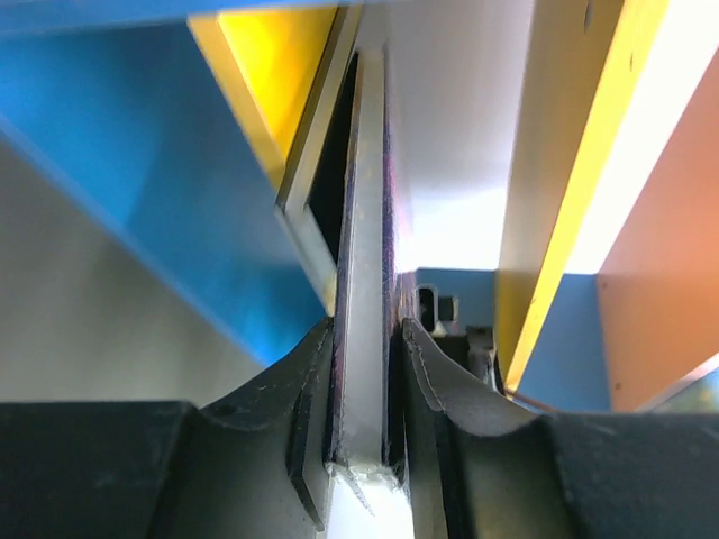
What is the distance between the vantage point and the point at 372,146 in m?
0.17

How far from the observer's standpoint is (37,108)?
0.23 meters

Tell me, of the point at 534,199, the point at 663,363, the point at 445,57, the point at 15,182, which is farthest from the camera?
the point at 445,57

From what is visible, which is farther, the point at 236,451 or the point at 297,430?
the point at 297,430

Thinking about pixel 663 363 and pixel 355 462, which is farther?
pixel 663 363

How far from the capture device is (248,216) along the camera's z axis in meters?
0.45

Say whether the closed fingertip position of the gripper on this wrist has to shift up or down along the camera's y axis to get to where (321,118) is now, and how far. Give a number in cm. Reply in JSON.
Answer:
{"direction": "up", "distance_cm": 9.1}

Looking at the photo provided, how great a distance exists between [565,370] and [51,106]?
22.08 inches

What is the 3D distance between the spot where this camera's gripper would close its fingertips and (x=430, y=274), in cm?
48.6

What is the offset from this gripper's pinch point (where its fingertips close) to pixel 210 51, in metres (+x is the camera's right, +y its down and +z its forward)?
(-0.056, -0.097, 0.005)

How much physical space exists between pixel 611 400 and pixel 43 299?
551 mm

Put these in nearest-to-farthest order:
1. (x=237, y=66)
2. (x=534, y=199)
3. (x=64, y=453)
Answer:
(x=64, y=453) < (x=237, y=66) < (x=534, y=199)

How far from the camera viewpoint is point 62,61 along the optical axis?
0.789ft

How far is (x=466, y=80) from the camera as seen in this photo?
0.48m

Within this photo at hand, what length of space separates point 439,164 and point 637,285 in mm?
283

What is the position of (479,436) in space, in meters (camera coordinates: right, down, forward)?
(0.011, 0.016, 0.043)

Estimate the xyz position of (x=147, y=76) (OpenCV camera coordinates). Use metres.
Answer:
(-0.152, -0.135, 0.304)

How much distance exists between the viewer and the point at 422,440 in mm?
78

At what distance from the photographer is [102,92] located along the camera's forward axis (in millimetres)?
268

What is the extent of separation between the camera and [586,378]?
1.735 feet

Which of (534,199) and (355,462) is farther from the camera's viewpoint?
(534,199)

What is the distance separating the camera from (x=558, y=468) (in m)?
0.03

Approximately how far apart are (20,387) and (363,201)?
0.696ft

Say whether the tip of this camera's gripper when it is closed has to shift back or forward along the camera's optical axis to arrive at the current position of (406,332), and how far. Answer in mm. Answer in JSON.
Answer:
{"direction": "back", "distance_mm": 24}

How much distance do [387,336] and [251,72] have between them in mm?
114

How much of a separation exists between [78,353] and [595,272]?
2.099 feet

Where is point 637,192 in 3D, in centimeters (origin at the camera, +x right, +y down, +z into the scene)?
(33.1, -9.5, 52.9)
